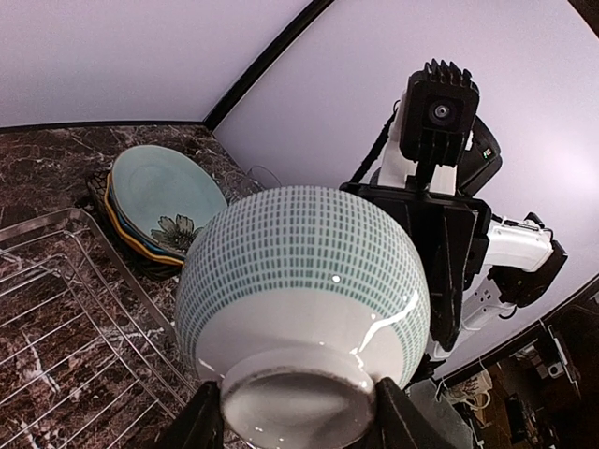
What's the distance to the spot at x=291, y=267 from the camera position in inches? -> 3.7
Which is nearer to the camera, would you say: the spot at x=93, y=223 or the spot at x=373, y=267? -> spot at x=373, y=267
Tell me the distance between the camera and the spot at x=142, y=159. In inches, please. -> 17.0
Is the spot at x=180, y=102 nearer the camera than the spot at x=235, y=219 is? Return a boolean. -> False
